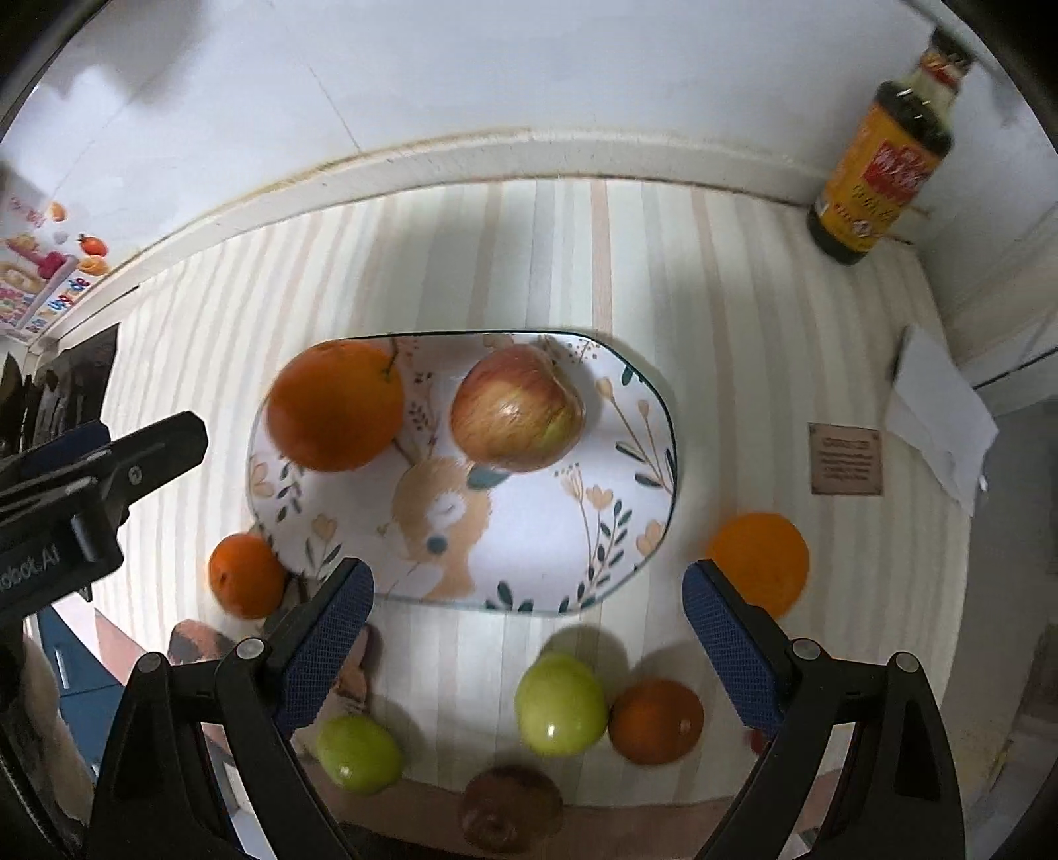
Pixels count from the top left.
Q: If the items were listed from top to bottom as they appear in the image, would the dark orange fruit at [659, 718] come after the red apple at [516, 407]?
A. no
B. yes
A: B
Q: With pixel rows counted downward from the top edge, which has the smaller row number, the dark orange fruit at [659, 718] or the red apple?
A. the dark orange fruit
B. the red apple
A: B
